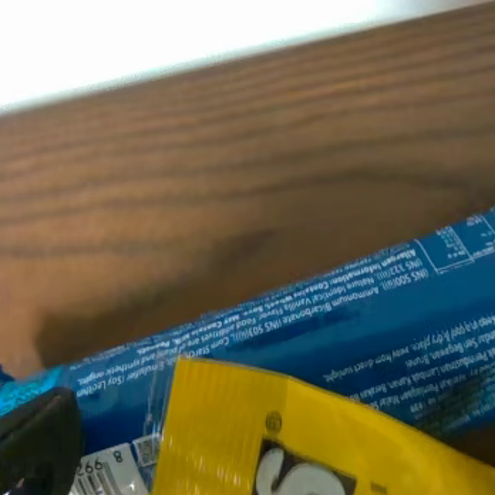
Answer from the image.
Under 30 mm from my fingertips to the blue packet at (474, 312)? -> Nope.
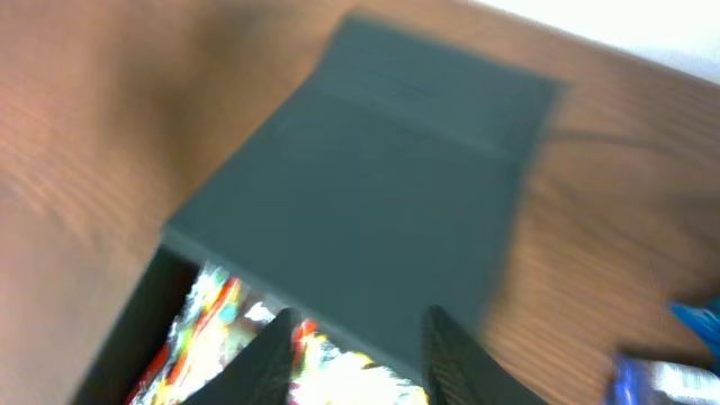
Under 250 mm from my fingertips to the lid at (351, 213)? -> Yep.
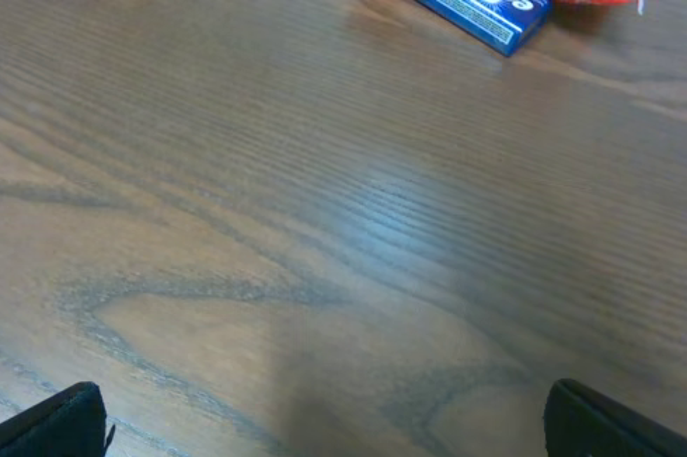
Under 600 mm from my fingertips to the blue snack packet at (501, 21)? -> Yep.
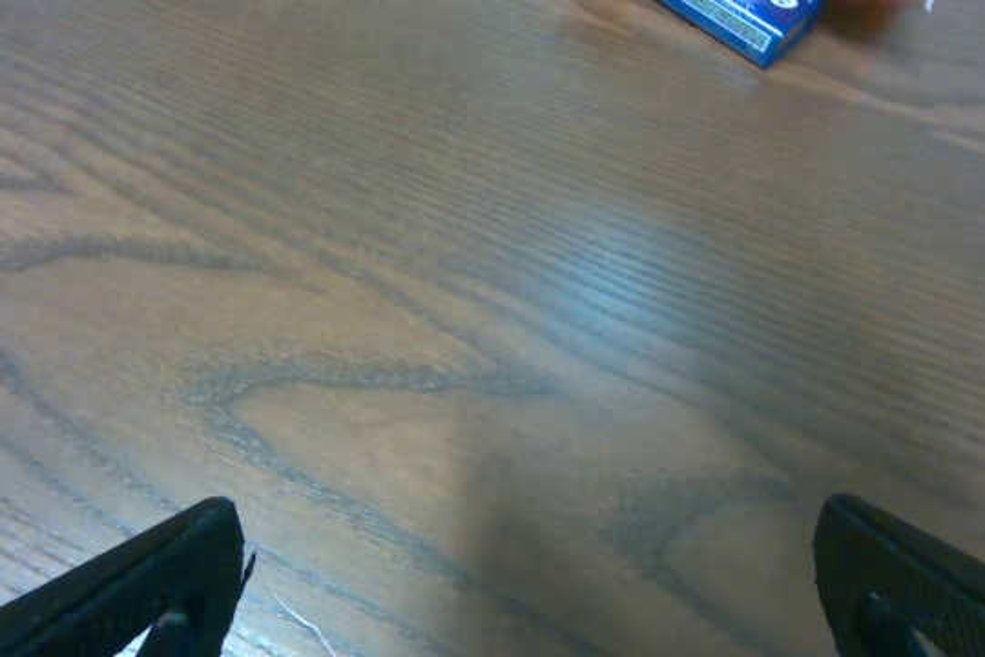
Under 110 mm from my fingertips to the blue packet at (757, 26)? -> Nope.
